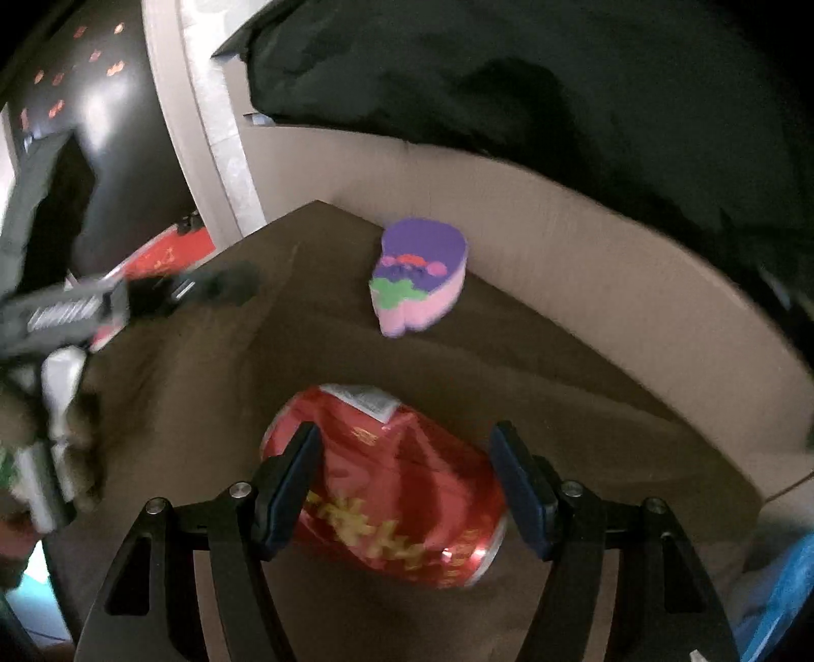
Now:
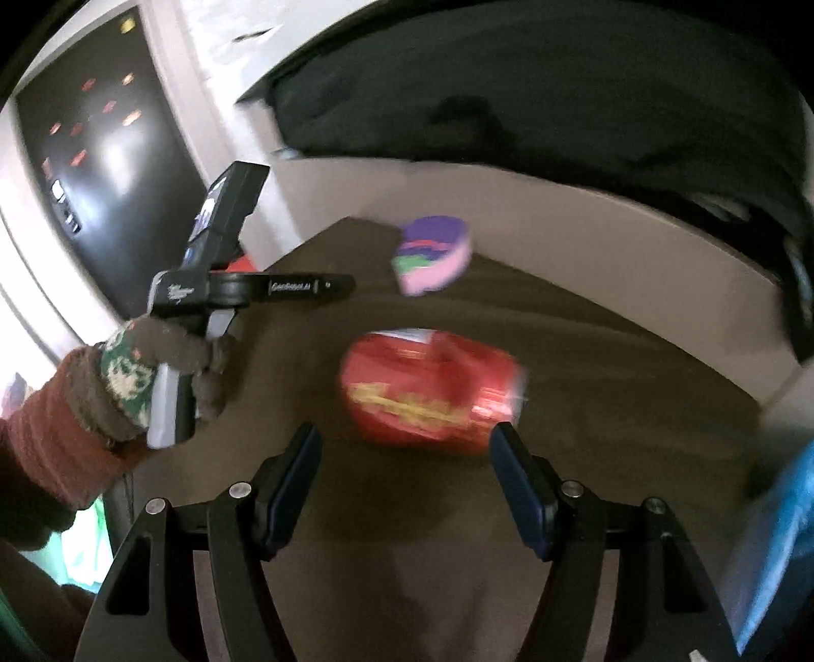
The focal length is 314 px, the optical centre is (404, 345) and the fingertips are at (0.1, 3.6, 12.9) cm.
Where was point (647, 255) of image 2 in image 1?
[702, 332]
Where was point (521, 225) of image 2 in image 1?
[546, 251]
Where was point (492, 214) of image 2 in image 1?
[506, 228]
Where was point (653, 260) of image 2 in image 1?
[707, 339]
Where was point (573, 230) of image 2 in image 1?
[618, 278]
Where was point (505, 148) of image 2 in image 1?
[544, 148]
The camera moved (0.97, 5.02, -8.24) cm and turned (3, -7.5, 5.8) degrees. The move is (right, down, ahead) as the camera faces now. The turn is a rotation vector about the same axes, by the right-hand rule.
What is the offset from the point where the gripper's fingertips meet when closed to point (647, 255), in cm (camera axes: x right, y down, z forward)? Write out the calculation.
In image 1: (702, 332)
Lens distortion: too large to triangulate
Estimated depth ≈ 19.0 cm
Right of the camera ≈ 19.7 cm
Down from the camera ≈ -7.3 cm
Offset = (right, down, depth) − fingertips = (19.7, -7.3, 19.0) − (0.1, 3.6, 12.9) = (19.6, -10.9, 6.1) cm
Between the fingers? no
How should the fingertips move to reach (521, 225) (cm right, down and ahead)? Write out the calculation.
In image 1: (546, 251)
Lens distortion: large, but it has little effect on this depth
Corrected for the turn = (546, 251) rotated by (-3, 7.5, -5.8) degrees = (586, 246)
Disparity in x = 586 − 521 = 65 px
Pixels from centre = 586 − 404 = 182 px
Depth = (focal length × move right − pixels from centre × move ahead) / disparity = (314 × 0.97 − 182 × (-8.24)) / 65 = (304.58 − (-1499.68)) / 65 = 1804.26 / 65 = 27.8 cm
Right of the camera ≈ 11.5 cm
Down from the camera ≈ -11.8 cm
Offset = (right, down, depth) − fingertips = (11.5, -11.8, 27.8) − (0.1, 3.6, 12.9) = (11.4, -15.4, 14.9) cm
Between the fingers? no
